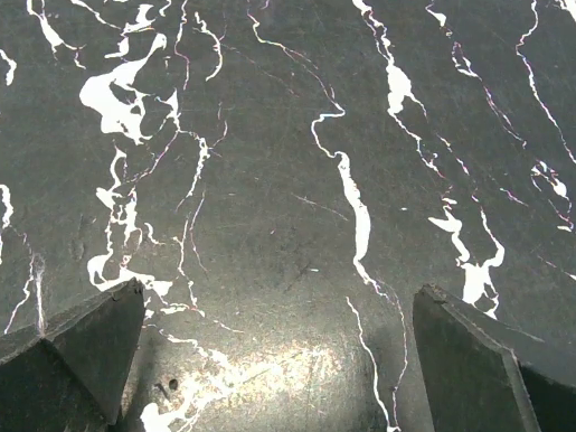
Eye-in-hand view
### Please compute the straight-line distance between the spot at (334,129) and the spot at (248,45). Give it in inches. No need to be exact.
My estimate is 2 in.

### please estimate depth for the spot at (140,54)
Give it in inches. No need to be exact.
The camera is 9 in from the spot at (140,54).

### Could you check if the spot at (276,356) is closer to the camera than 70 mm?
no

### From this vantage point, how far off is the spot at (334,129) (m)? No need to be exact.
The camera is 0.21 m from the spot at (334,129).

